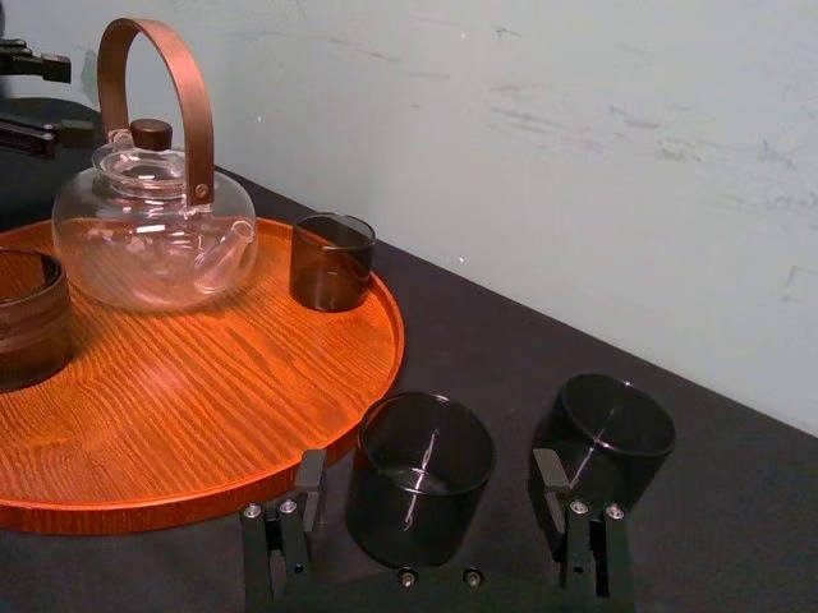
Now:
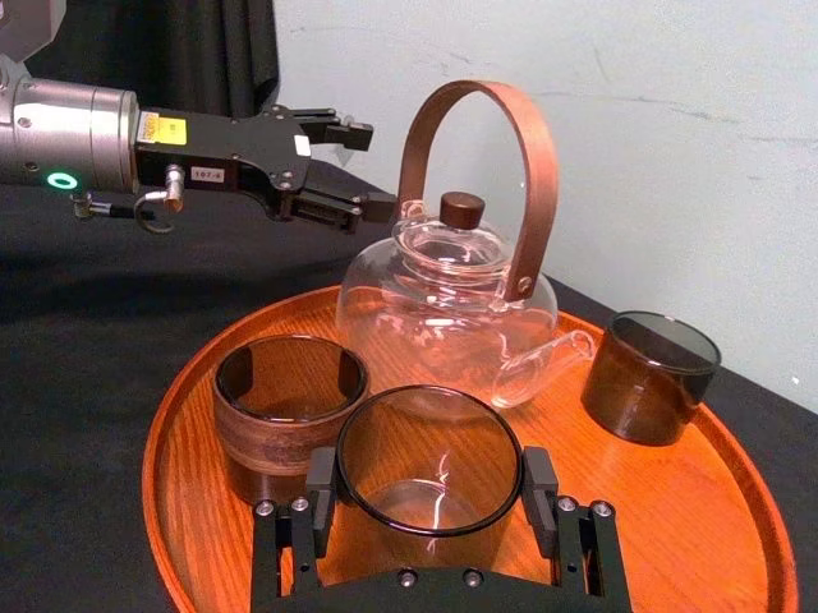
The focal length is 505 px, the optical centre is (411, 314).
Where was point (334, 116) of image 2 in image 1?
[24, 47]
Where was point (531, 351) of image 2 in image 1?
[217, 244]
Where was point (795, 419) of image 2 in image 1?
[454, 285]
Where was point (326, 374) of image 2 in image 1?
[36, 280]
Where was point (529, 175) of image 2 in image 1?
[181, 99]
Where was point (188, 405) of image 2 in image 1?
out of view
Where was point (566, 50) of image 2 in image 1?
out of view
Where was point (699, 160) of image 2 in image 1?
[379, 91]
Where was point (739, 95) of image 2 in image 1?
[396, 38]
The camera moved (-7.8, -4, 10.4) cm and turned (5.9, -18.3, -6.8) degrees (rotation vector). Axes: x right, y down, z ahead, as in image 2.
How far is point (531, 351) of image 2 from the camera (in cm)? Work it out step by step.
Same point in image 1: (217, 244)
Lens distortion: small
Corrected for the turn = (217, 244) rotated by (-5.9, 18.3, 6.8) degrees = (394, 288)
Disparity in x = 394 - 531 = -137 px
Pixels from centre = 394 - 411 = -17 px
Depth = (focal length · move right - pixels from centre · move ahead) / disparity = (505 · (-7.8) - (-17) · 10.4) / (-137) = (-3939 - (-176.8)) / (-137) = -3762.2 / (-137) = 27.5 cm
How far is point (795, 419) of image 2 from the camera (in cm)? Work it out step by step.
Same point in image 1: (454, 285)
Lens distortion: small
Corrected for the turn = (454, 285) rotated by (-5.9, 18.3, 6.8) degrees = (627, 353)
Disparity in x = 627 - 795 = -168 px
Pixels from centre = 627 - 411 = 216 px
Depth = (focal length · move right - pixels from centre · move ahead) / disparity = (505 · (-7.8) - 216 · 10.4) / (-168) = (-3939 - 2246.4) / (-168) = -6185.4 / (-168) = 36.8 cm
